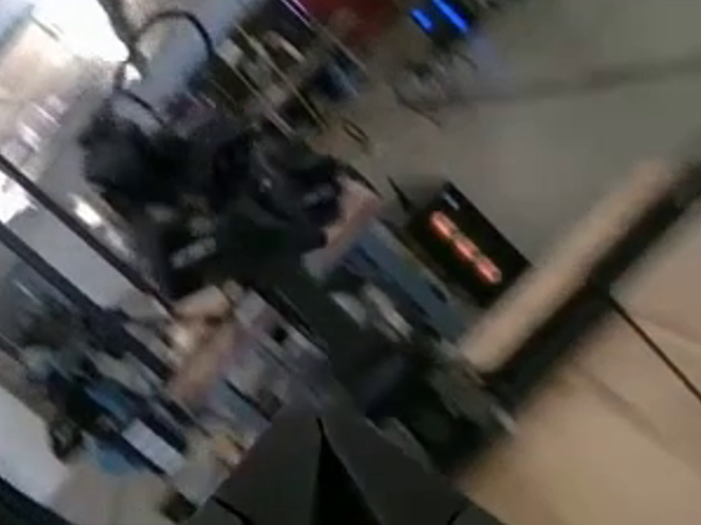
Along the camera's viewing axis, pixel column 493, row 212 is 3.58 metres out.
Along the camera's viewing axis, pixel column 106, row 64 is 4.68 metres out.
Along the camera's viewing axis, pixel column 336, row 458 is 0.09 metres out.
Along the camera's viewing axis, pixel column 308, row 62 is 5.02 metres out.
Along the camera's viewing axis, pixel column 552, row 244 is 2.95 metres out.
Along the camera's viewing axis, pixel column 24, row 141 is 4.50 metres out.
